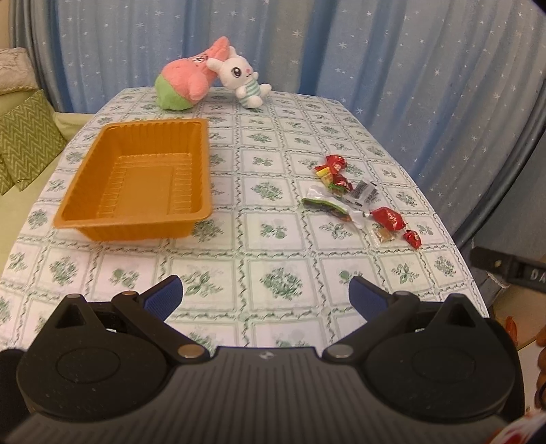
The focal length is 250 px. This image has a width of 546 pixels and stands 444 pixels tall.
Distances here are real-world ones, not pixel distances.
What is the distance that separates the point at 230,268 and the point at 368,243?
22.2cm

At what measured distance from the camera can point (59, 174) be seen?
37.9 centimetres

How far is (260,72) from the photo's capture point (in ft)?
2.810

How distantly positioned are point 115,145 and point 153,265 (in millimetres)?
283

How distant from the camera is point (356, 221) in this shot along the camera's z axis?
39.6cm

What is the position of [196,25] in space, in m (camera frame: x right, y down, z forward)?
(-0.278, -0.763, 0.779)

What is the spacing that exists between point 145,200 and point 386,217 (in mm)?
401

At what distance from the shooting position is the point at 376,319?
0.240ft

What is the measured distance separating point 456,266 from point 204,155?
0.484 meters

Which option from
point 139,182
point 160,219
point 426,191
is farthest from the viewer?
point 426,191

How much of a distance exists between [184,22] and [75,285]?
3.260ft

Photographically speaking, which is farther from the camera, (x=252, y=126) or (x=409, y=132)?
(x=409, y=132)

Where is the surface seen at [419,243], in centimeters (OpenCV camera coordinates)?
(26.8, 4.8, 38.5)

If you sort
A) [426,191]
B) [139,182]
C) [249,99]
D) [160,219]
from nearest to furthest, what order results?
[160,219] → [139,182] → [249,99] → [426,191]

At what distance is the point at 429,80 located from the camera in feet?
2.390

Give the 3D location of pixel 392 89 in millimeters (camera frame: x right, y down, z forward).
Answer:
(501, -499, 825)

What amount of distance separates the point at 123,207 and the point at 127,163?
123mm

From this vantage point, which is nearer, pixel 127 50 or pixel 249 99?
pixel 249 99

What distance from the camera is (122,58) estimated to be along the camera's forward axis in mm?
827

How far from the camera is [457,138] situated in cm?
93.2

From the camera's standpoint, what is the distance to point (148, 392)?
4.2 centimetres

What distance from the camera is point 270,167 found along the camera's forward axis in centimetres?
48.3

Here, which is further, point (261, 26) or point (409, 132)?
point (409, 132)
